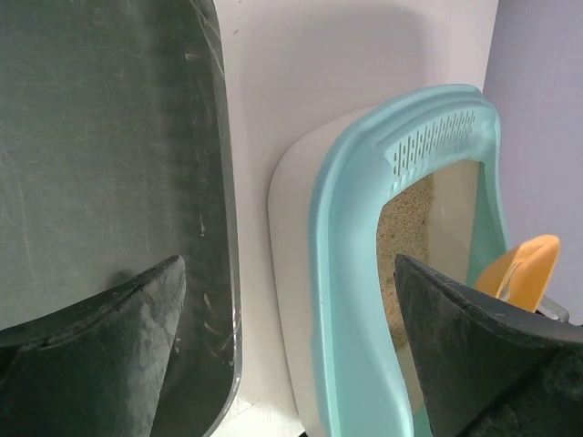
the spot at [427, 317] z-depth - 11.3 centimeters
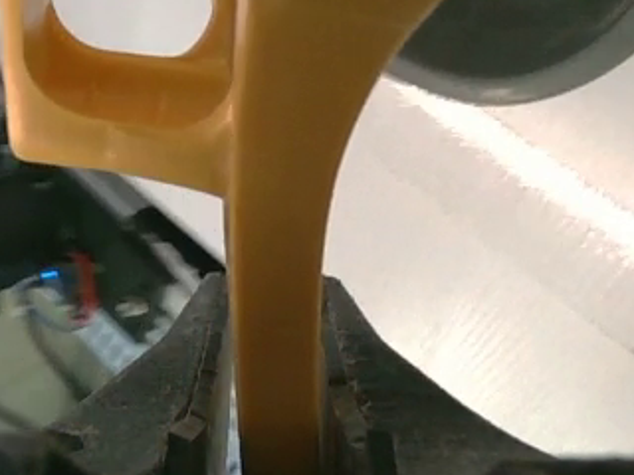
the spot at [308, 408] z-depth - 9.5 centimeters
